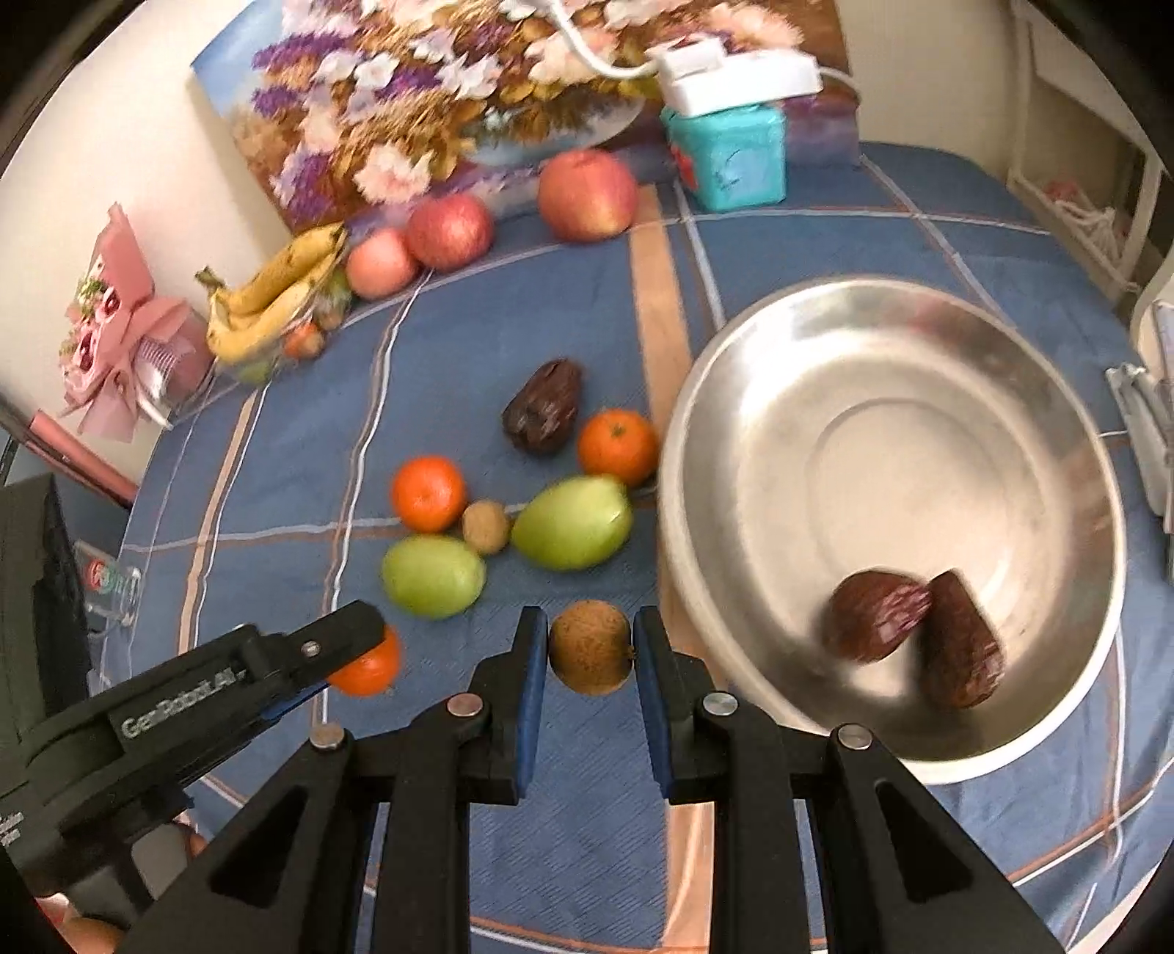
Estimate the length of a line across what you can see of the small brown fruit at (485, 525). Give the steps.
Actual span ≈ 2.6 cm
Edges: (485, 500), (485, 556)
Apparent span = 556 − 500 = 56 px
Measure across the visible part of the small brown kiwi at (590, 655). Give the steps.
Actual span ≈ 2.6 cm
Edges: (590, 599), (590, 696)
Apparent span = 696 − 599 = 97 px
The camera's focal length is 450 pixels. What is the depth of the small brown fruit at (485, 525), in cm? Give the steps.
Depth = focal length × actual span / apparent span = 450 × 2.6 / 56 = 20.9 cm
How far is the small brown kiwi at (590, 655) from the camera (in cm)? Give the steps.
Depth = focal length × actual span / apparent span = 450 × 2.6 / 97 = 12.1 cm
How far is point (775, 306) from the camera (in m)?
0.189
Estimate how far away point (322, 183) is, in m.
0.310
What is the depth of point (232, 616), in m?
0.262
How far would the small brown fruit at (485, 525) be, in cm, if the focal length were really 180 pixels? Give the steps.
Depth = focal length × actual span / apparent span = 180 × 2.6 / 56 = 8.4 cm
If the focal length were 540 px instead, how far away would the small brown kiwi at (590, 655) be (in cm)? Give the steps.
Depth = focal length × actual span / apparent span = 540 × 2.6 / 97 = 14.5 cm
